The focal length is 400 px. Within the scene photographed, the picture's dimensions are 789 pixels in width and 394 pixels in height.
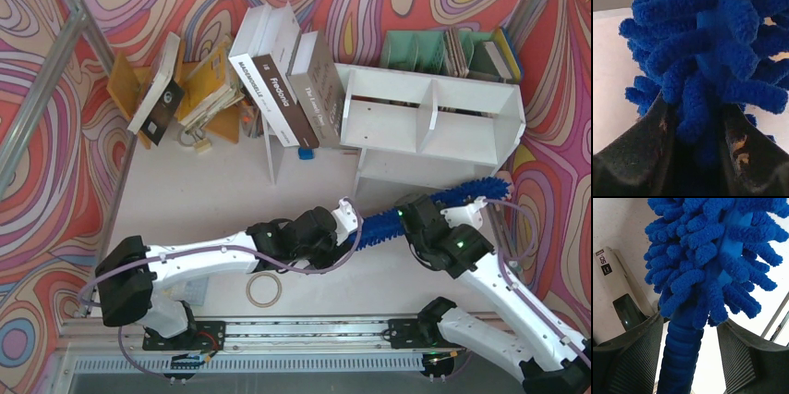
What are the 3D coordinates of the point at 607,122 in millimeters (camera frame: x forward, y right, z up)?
(487, -100, -28)

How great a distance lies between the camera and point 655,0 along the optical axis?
0.359ft

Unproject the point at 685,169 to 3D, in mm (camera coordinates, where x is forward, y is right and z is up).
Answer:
(117, -1, -20)

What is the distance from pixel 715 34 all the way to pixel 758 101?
0.075 ft

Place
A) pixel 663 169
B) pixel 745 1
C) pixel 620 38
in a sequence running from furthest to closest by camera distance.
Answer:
pixel 620 38 > pixel 745 1 > pixel 663 169

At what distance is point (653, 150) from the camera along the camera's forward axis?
0.089 metres

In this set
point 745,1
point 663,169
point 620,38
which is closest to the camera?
point 663,169

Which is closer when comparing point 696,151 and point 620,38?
point 696,151

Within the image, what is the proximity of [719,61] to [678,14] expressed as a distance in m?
0.018

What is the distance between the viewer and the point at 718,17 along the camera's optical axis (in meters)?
0.110

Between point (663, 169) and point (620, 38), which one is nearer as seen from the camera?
point (663, 169)

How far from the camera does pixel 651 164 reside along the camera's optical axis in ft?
0.259

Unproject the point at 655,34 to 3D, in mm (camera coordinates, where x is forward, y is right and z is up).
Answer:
(146, -13, 24)

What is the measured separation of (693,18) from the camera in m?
0.130

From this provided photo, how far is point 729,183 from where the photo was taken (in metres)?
0.076

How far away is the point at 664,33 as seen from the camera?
0.142 meters

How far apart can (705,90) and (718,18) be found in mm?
21

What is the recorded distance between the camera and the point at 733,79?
0.115 meters

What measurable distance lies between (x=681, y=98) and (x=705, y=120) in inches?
0.48

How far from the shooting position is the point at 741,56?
4.23 inches

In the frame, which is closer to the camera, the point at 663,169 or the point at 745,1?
the point at 663,169

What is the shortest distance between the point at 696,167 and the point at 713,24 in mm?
41
